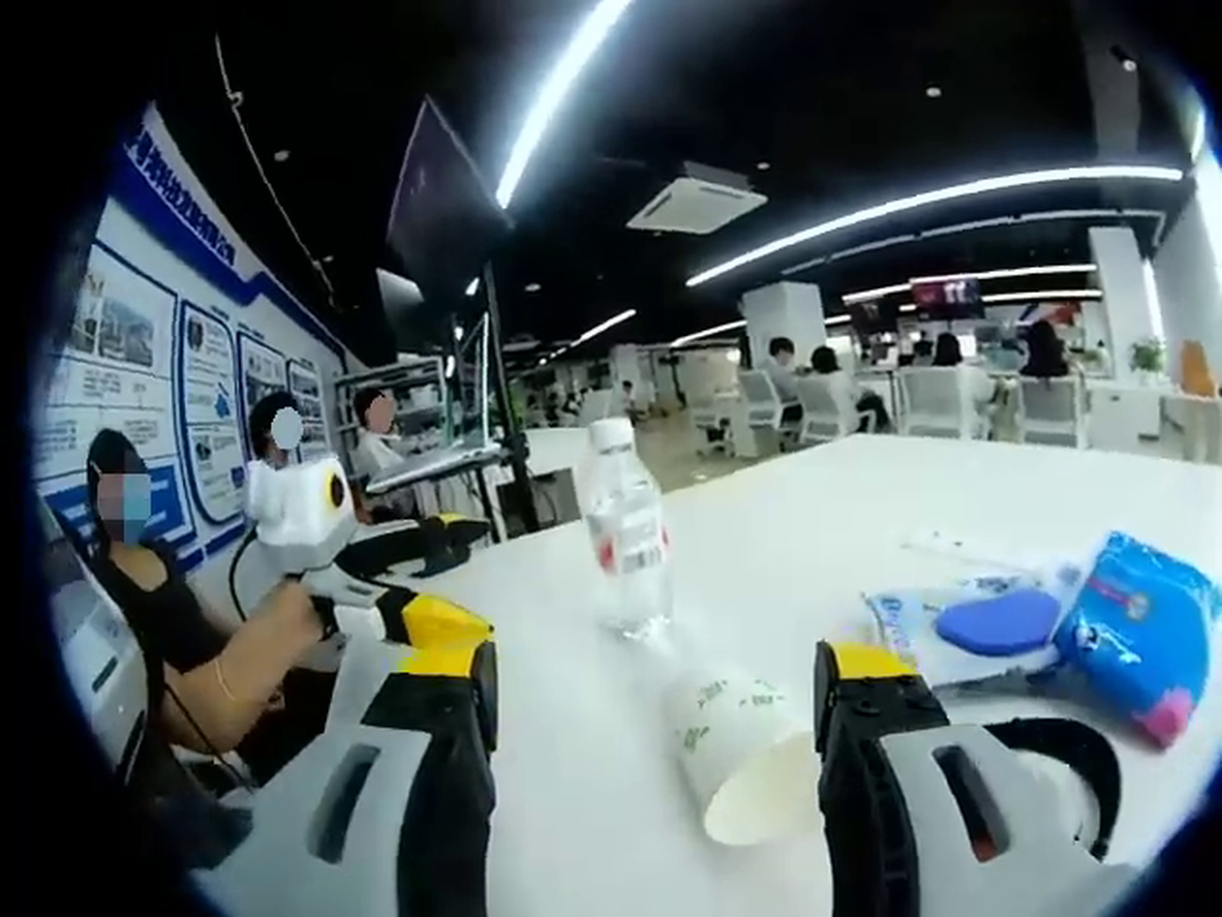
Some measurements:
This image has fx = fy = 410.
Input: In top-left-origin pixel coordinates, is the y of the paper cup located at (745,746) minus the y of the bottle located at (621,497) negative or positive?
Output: positive
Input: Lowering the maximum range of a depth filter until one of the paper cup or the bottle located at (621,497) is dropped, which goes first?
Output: the bottle
